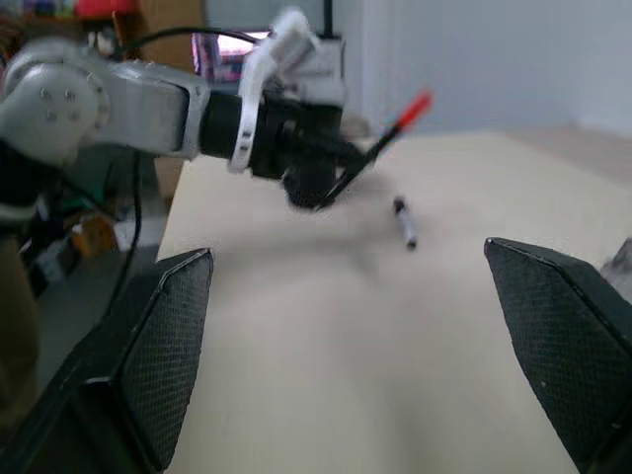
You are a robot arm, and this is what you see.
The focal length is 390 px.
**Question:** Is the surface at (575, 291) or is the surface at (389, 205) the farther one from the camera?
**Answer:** surface at (389, 205)

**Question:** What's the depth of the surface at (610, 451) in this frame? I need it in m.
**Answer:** 0.061

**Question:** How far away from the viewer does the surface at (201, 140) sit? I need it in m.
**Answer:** 0.293

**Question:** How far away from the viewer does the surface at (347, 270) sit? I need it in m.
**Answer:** 0.346

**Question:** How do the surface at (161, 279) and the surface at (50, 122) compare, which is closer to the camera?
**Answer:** surface at (161, 279)

